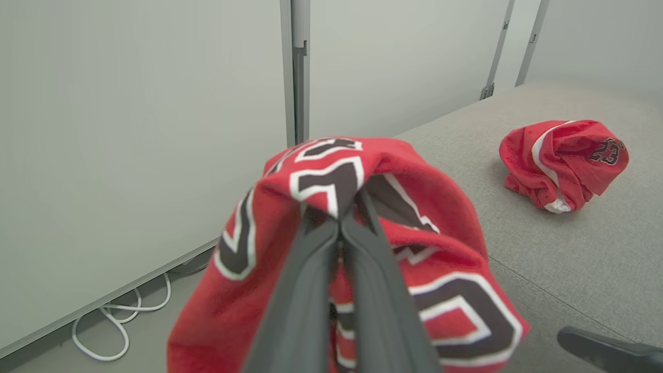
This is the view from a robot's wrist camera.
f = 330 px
Between the spot at (116, 254) and the spot at (574, 78), the more distant from the lens is the spot at (574, 78).
In the real scene, the spot at (660, 210) and the spot at (116, 254) are separated by 92.6 centimetres, point to point.
Of the pair the spot at (207, 157) and the spot at (12, 241), the one farther out is the spot at (207, 157).
From where the picture was taken, the spot at (204, 188) is about 71.2 centimetres away.
Of the spot at (25, 242) and the spot at (660, 210), the shallower in depth is the spot at (660, 210).
